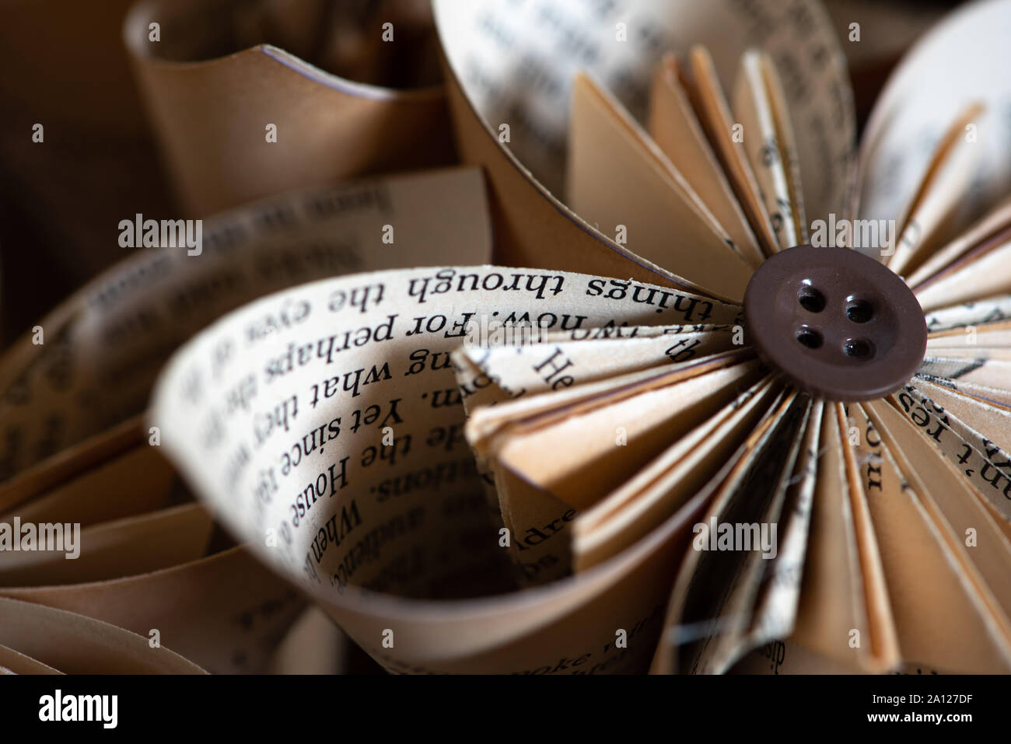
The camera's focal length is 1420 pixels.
Query: Which is at less depth: the spot at (338, 20) or the brown button?
Result: The brown button
Query: what depth is the spot at (302, 249) at
Roughly is fine.
Result: 148mm
Query: camera to the spot at (404, 546) distance pls
Roughly is fine.
Result: 137mm
Query: what's the real distance the brown button at pixel (835, 323) to the spot at (404, 546)
Roughly is fine.
Result: 48mm
Query: how about the spot at (923, 100), is it farther than 60mm from the camera
True or false?
Result: True
Query: Checking: how far is the spot at (923, 100) from the spot at (338, 20)? Roughly is fine.
Result: 63mm
